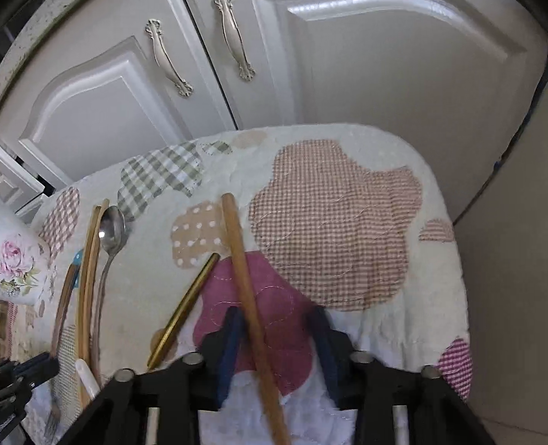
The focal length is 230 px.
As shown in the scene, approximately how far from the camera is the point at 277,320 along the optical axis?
0.120 m

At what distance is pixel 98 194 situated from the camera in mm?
213

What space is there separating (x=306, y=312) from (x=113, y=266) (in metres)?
0.158

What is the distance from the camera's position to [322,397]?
0.094 meters

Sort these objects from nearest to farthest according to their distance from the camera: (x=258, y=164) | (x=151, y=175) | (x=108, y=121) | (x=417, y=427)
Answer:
(x=417, y=427) < (x=258, y=164) < (x=151, y=175) < (x=108, y=121)

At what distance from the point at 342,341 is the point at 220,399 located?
0.052 m

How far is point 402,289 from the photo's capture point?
0.115 meters

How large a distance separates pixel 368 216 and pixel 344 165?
46 millimetres

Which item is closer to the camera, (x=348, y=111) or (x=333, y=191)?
(x=333, y=191)

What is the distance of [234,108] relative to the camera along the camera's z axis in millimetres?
259

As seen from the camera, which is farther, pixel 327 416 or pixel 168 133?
pixel 168 133

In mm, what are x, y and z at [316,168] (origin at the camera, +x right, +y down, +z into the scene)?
(31, -40, 167)

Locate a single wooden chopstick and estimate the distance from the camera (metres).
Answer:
(248, 289), 0.131 metres

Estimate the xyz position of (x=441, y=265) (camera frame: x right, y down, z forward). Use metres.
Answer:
(0.103, 0.022, 0.115)

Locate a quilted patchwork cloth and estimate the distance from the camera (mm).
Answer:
(345,221), 142 mm

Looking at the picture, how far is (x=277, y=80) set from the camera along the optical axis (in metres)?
0.225

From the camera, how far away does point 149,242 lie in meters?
0.163

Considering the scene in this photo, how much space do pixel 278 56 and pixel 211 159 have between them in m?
0.132

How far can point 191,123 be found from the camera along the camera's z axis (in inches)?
10.79
